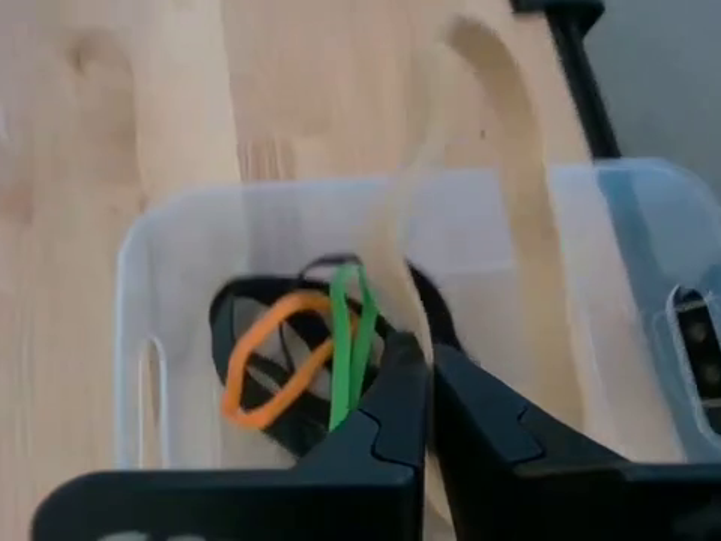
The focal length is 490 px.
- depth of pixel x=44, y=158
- about 23.6 cm
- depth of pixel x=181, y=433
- about 20.7 cm
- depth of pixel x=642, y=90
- about 125.9 cm
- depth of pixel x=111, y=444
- about 20.3 cm
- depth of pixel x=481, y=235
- about 24.5 cm
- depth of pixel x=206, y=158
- about 24.3 cm
